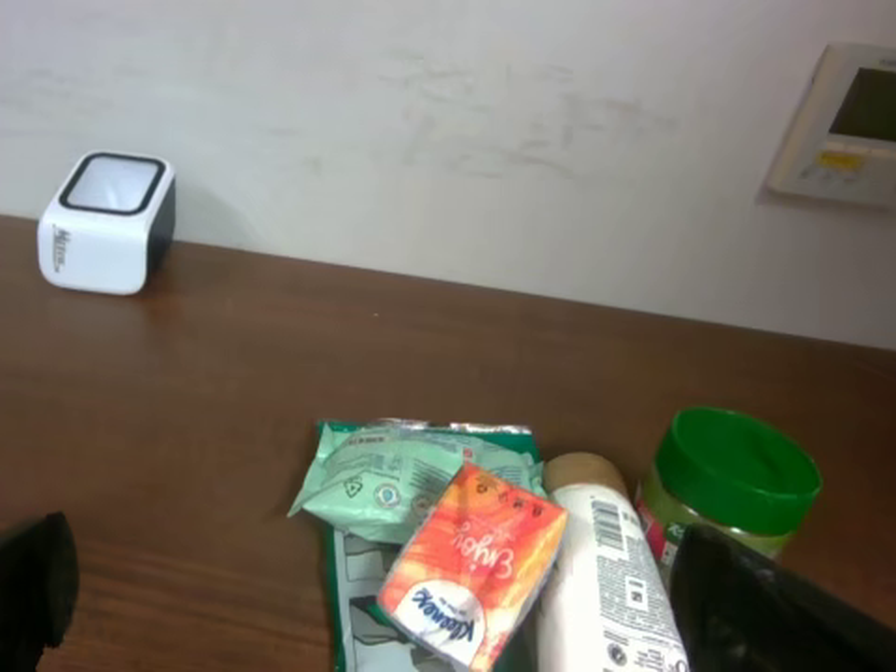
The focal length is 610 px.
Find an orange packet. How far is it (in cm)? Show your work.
Pixel: (469, 570)
Edges: (419, 531), (533, 602)
Size in the image = √((533 − 419)² + (602 − 531)²) = 134 px
Real size ≈ 5.3 cm
Depth = focal length × real size / size in the image = 610 × 5.3 / 134 = 24.1 cm
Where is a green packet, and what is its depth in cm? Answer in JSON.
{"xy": [387, 463], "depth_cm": 31.3}
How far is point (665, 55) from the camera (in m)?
0.51
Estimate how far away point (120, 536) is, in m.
0.30
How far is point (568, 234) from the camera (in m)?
0.59
